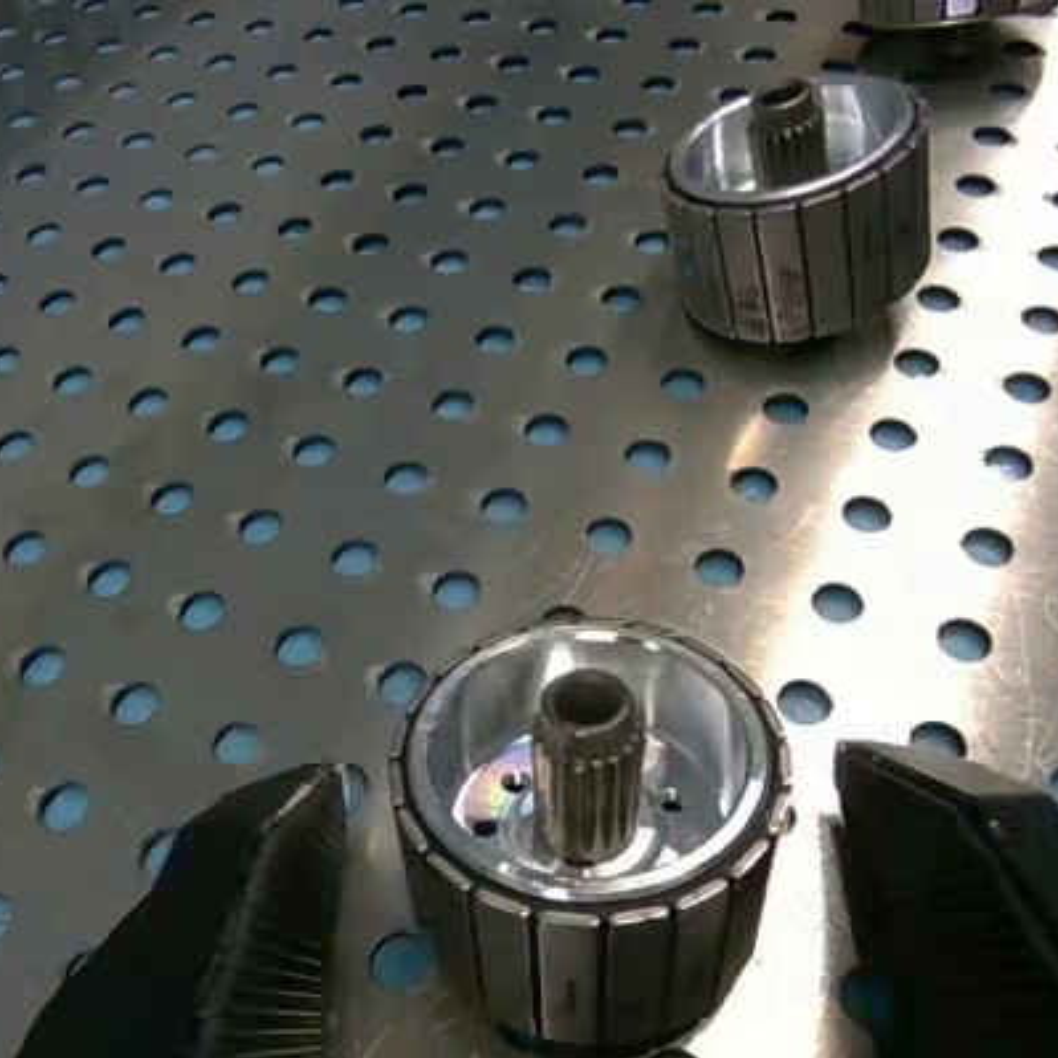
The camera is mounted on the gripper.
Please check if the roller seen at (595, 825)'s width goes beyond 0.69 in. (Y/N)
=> Y
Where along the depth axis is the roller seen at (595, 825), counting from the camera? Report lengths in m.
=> Roughly 0.089 m
